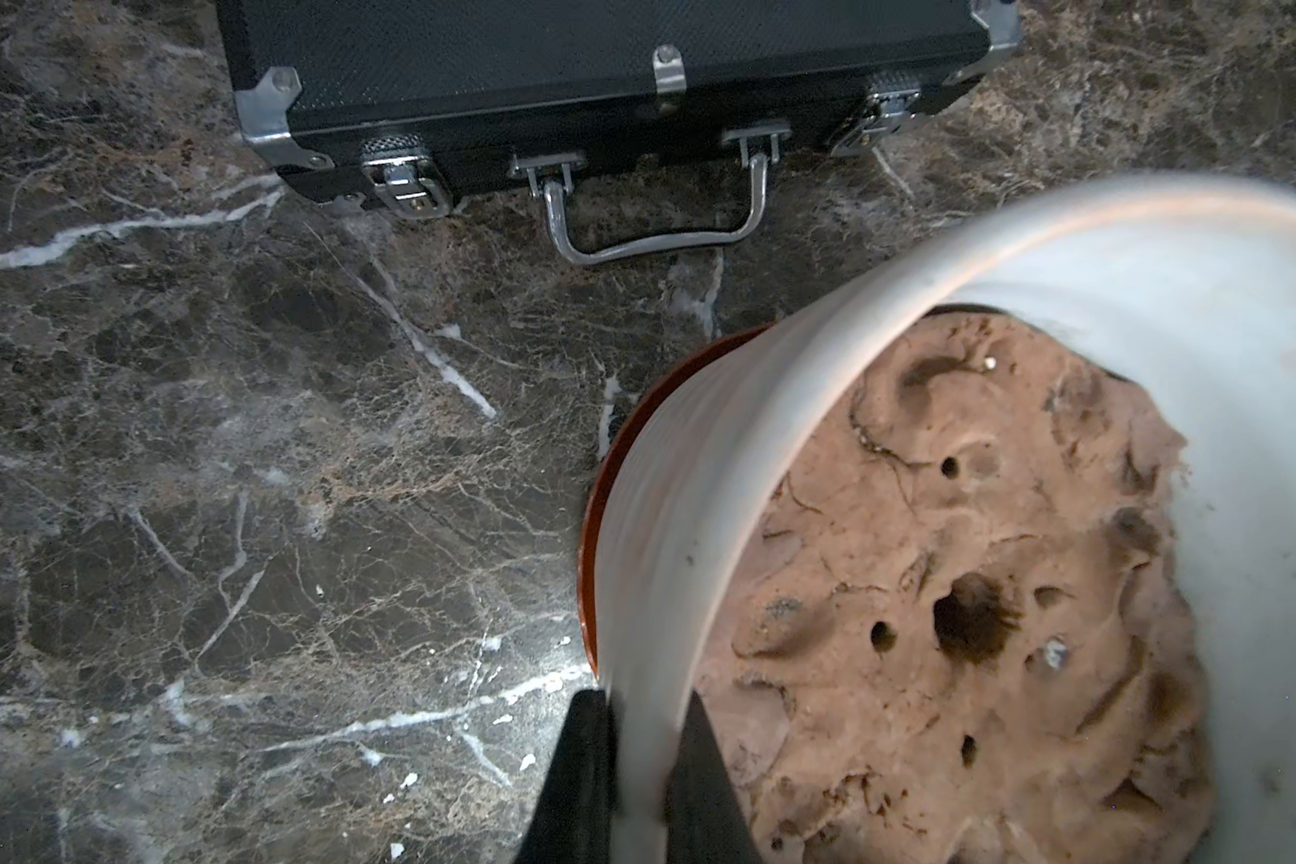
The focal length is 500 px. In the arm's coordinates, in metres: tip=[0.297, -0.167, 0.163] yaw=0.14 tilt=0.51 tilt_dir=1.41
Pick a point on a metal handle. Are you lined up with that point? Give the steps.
Metal handle: pixel (657, 242)
Where the gripper would land: (639, 710)
Error right in the picture ≈ 0.032 m
Error up in the picture ≈ 0.137 m
Picture right, in the arm's axes = (cos(yaw), sin(yaw)) = (cos(0.14), sin(0.14)) = (0.990, 0.140)
Picture up, in the arm's axes = (-sin(yaw), cos(yaw)) = (-0.140, 0.990)
Move = error right * picture right + error up * picture up = 0.032 * (0.990, 0.140) + 0.137 * (-0.140, 0.990) = (0.012, 0.140) m
New position = tip + move = (0.297, -0.167) + (0.012, 0.140) = (0.309, -0.027) m
Distance to move = sqrt(0.012^2 + 0.140^2) = 0.141 m
Lined up (within 0.02 m)? 0.141 >= 0.02, so no
